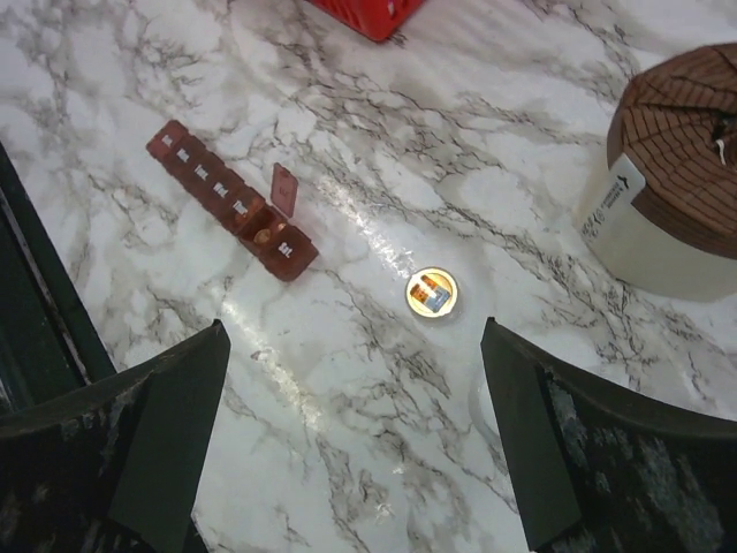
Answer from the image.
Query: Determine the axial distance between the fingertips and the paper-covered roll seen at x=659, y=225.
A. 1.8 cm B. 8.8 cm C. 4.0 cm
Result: B. 8.8 cm
